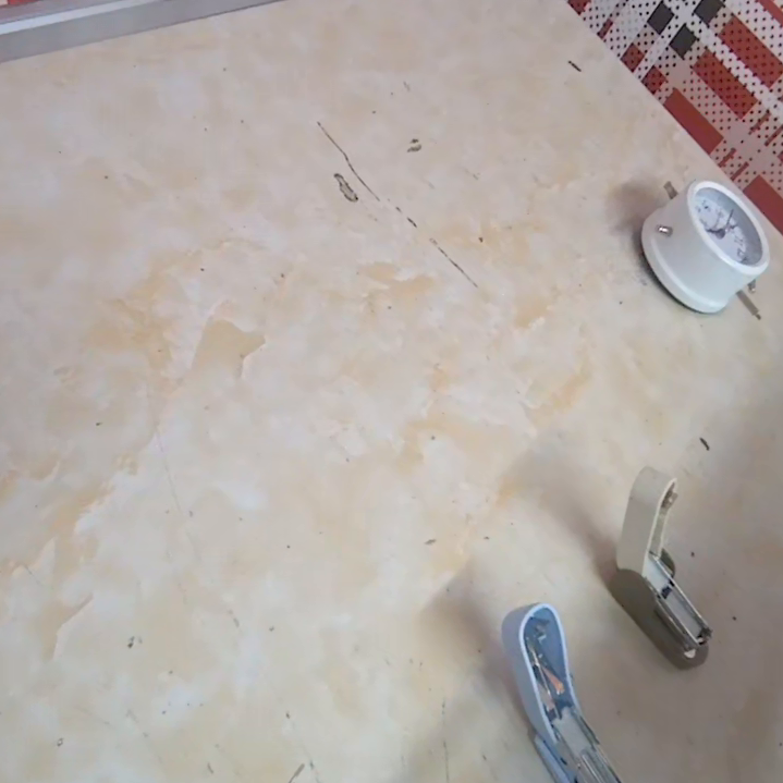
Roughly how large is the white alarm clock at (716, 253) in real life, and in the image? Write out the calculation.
Physical size ≈ 7.9 cm
Edge pixels: (668, 201), (746, 286)
Apparent size = √((746 − 668)² + (286 − 201)²) = 115 px
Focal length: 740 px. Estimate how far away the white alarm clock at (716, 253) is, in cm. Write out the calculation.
Distance = focal length × physical size ÷ apparent size = 740 × 7.9 ÷ 115 = 50.8 cm
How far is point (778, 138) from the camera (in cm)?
69.7
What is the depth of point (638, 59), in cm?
74.6
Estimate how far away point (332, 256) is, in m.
0.436
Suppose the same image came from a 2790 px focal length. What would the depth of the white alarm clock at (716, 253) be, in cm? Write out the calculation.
Distance = focal length × physical size ÷ apparent size = 2790 × 7.9 ÷ 115 = 191.7 cm
